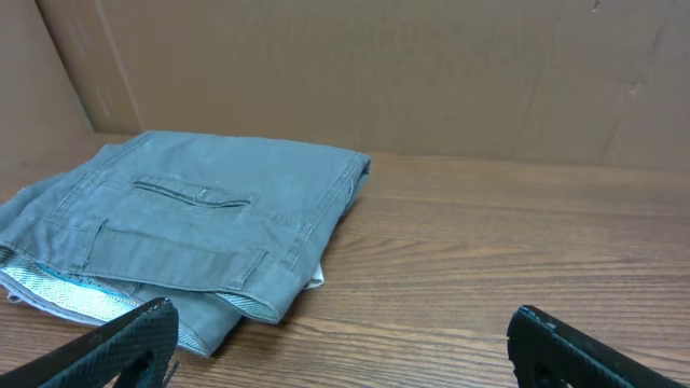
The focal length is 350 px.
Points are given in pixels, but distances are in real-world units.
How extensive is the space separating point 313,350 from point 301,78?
0.419 m

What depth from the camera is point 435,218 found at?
440 mm

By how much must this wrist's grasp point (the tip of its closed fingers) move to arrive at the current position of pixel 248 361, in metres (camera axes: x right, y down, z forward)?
(-0.073, 0.093, 0.170)

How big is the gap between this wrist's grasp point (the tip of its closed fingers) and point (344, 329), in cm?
21.2

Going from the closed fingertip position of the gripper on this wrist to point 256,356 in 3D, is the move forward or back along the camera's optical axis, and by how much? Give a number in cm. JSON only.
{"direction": "forward", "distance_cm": 17.3}

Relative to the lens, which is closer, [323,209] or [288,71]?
[323,209]

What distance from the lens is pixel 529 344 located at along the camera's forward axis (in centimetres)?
8.6

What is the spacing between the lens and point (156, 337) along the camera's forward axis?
0.280 ft

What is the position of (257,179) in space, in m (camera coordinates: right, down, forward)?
(-0.093, -0.016, 0.365)

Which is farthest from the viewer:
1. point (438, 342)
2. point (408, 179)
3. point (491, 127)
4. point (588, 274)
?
point (491, 127)

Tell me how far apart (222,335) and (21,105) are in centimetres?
55.4

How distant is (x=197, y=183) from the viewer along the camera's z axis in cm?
36.4

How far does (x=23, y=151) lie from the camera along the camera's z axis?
546 millimetres

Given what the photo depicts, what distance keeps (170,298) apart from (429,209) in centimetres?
31.7

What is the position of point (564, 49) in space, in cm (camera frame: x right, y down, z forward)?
(31.4, -21.1, 50.0)

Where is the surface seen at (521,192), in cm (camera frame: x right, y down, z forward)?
(25.3, -0.4, 50.5)

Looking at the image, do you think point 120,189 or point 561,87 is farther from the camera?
point 561,87

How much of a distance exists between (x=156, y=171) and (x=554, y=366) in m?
0.384

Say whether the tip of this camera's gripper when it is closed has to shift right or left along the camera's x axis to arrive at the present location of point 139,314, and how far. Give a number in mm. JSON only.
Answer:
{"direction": "left", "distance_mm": 47}

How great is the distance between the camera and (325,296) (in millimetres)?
323

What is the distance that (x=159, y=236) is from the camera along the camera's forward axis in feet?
0.967

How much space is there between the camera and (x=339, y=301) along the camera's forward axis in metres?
0.319

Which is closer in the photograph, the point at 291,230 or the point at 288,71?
the point at 291,230

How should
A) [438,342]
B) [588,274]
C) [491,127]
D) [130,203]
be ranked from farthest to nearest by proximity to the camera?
[491,127] → [588,274] → [130,203] → [438,342]

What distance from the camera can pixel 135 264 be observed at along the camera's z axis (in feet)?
0.908

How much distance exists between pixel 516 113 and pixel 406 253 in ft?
1.094

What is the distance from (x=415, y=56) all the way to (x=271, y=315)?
0.433m
